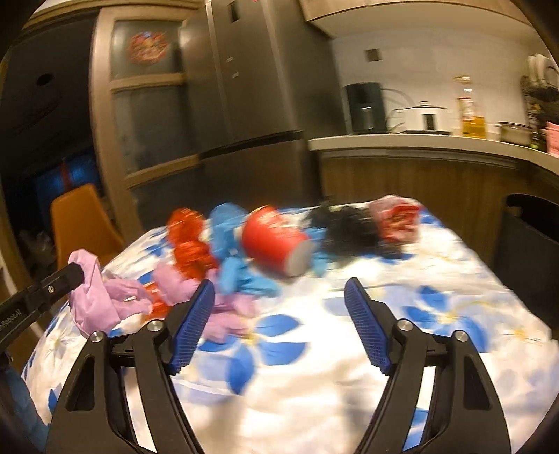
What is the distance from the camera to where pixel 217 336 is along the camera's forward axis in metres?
0.191

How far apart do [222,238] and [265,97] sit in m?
0.798

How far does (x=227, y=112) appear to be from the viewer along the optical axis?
0.968m

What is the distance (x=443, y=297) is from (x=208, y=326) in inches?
10.21

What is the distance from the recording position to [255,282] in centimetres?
25.8

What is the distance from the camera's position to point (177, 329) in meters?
0.074

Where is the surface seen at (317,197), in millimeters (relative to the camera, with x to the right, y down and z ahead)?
(189, -146, 1012)

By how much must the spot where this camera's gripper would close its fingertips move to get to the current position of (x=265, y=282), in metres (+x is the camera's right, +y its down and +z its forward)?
(-0.017, 0.028, 0.126)

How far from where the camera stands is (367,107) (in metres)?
0.938

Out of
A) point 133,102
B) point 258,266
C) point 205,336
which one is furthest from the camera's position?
point 133,102

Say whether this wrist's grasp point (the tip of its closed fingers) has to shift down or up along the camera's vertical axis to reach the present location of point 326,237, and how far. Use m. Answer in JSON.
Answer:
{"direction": "up", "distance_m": 0.025}

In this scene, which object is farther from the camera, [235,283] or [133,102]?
[133,102]

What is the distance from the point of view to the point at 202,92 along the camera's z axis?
1010 millimetres

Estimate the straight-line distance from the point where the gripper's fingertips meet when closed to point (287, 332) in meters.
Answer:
0.089

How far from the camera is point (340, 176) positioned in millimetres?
921

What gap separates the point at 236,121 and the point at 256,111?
14.3cm

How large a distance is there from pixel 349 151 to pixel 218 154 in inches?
27.95

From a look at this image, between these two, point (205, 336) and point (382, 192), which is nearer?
point (205, 336)

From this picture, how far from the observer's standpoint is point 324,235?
0.283 meters

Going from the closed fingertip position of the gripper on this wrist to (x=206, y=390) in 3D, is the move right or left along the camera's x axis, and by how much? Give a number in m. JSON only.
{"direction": "left", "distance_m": 0.062}

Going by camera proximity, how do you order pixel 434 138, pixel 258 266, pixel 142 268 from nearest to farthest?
pixel 258 266, pixel 142 268, pixel 434 138

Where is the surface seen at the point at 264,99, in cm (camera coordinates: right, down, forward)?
(-5.9, -56.0, 81.8)

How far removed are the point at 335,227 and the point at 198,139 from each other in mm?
1217

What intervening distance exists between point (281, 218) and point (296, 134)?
2.251 ft

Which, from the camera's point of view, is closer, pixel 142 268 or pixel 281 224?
pixel 281 224

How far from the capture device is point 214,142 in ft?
3.690

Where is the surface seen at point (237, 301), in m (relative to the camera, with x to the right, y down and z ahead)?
(-0.045, 0.082, 0.230)
